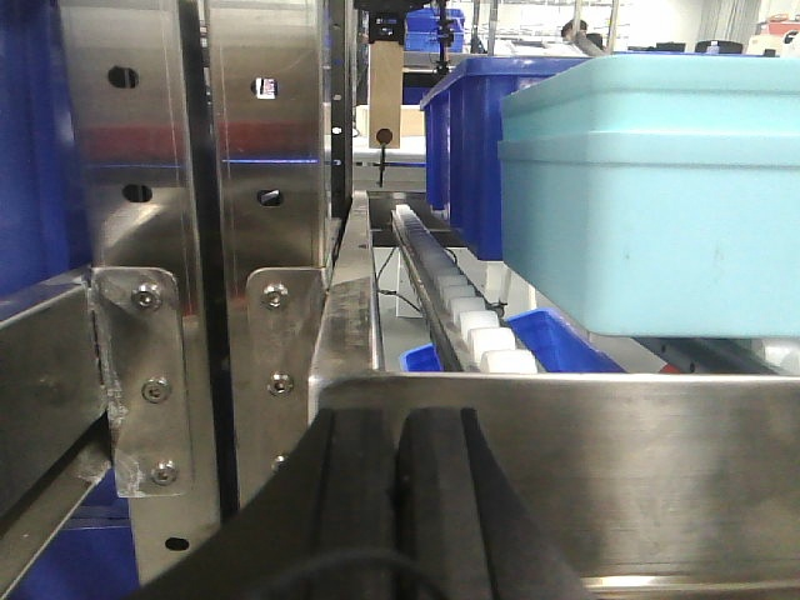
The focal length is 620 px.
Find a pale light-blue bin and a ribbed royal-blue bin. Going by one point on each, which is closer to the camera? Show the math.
Pale light-blue bin: pixel (651, 213), depth ≈ 28.8 cm
Ribbed royal-blue bin: pixel (463, 106), depth ≈ 56.7 cm
Depths: 28.8 < 56.7
Closer to the camera: pale light-blue bin
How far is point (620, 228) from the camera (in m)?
0.29
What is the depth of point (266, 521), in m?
0.08
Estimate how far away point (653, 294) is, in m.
0.30
